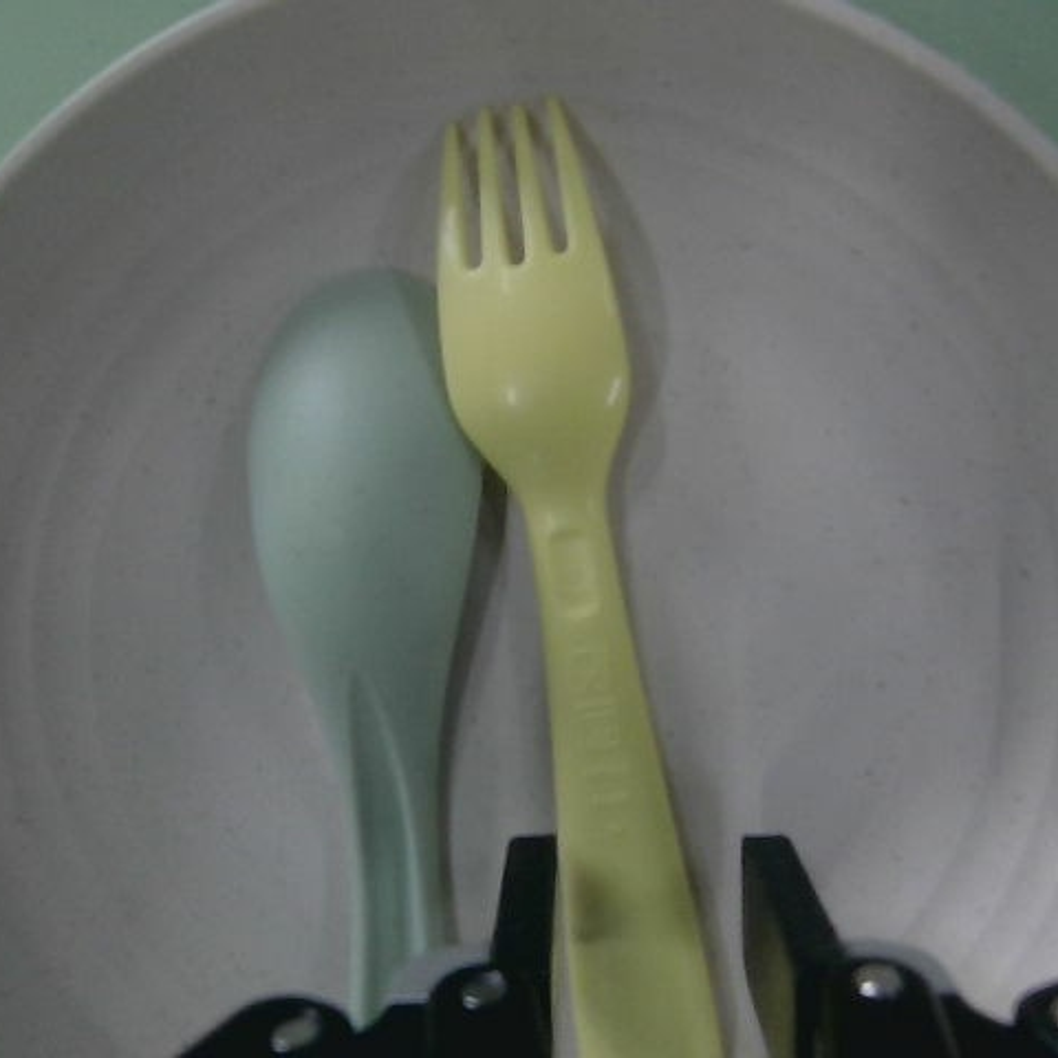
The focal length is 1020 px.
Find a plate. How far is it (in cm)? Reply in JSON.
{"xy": [944, 488], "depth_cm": 15.1}
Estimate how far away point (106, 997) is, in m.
0.17
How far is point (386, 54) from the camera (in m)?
0.14
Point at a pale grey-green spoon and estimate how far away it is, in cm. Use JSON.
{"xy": [366, 508], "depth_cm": 14.2}
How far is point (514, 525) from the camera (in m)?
0.16
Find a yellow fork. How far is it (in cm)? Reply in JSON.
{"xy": [552, 422], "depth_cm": 14.5}
